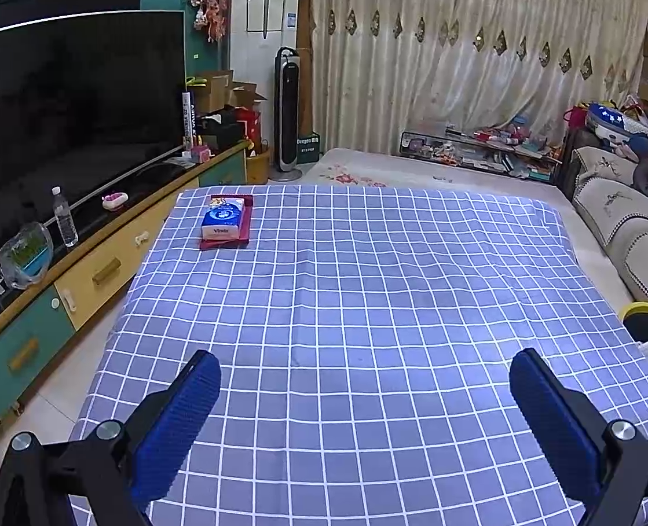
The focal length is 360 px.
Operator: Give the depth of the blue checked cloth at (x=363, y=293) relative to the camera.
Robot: 40cm
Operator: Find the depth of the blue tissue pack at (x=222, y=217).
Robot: 47cm
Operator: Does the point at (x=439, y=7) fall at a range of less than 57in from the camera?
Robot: no
